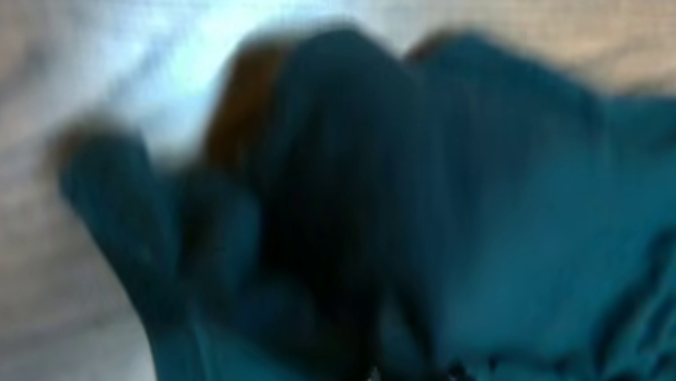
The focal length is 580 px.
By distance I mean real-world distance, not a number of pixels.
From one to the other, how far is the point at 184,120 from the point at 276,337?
0.075 meters

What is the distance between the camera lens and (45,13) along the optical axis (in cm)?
16.3

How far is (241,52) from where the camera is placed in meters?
0.182

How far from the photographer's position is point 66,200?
172 millimetres

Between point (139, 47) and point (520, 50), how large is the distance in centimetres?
13.4

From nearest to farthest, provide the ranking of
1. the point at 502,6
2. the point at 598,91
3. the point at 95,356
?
the point at 95,356, the point at 502,6, the point at 598,91

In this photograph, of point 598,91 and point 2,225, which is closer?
point 2,225

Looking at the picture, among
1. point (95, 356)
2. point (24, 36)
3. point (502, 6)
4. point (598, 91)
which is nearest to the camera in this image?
point (24, 36)

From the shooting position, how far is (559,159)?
0.220m

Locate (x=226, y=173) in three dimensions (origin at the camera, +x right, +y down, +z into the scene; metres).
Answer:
(-0.033, -0.005, 0.184)

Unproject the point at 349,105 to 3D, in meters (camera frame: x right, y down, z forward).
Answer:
(0.004, -0.027, 0.188)

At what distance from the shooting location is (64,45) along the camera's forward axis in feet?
0.543

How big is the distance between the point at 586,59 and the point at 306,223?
13.6cm

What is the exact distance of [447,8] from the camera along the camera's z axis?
20.3cm

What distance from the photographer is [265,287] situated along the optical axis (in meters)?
0.193

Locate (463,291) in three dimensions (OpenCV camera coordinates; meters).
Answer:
(0.048, 0.038, 0.215)

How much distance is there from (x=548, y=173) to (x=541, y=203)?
1.2cm

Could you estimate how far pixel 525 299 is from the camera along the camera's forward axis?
234 millimetres

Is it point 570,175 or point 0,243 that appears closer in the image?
point 0,243

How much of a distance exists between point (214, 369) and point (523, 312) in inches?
4.93

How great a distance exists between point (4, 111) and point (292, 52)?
0.262 feet

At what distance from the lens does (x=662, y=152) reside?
0.242 metres
